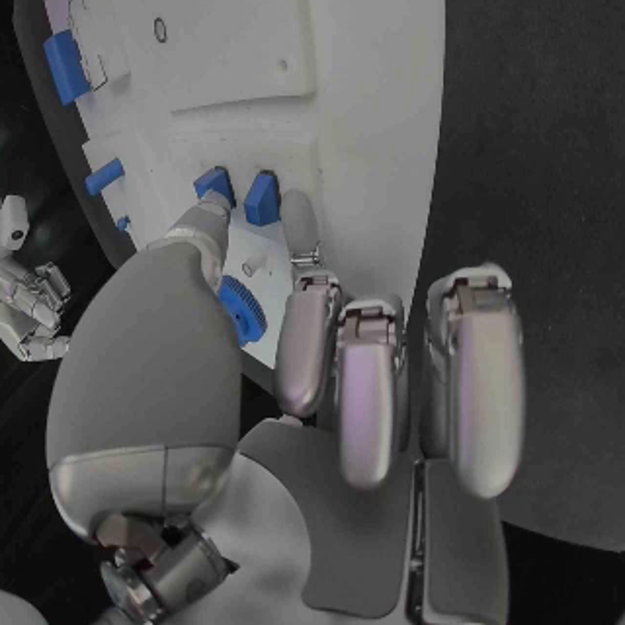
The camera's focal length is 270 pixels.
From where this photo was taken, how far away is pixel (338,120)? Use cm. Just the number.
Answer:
10
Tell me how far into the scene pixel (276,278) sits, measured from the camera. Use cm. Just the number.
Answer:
19
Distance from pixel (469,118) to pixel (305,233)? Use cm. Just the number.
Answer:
8
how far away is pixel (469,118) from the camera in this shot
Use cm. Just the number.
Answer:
8
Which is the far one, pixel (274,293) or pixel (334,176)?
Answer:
pixel (274,293)
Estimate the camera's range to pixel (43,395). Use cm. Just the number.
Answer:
60
